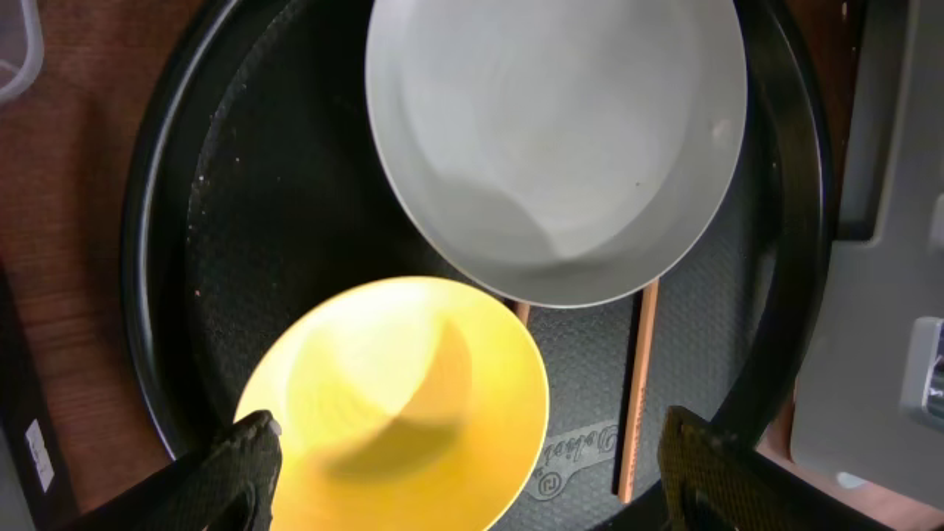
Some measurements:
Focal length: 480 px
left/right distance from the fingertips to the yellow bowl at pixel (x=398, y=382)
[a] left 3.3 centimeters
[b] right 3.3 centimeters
a
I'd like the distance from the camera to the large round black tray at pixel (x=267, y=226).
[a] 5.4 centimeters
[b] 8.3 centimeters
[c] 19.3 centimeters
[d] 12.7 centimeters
c
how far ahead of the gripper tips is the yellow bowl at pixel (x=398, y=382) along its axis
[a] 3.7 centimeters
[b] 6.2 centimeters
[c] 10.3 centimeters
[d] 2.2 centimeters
c
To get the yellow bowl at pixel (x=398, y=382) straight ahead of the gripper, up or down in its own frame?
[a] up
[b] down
b
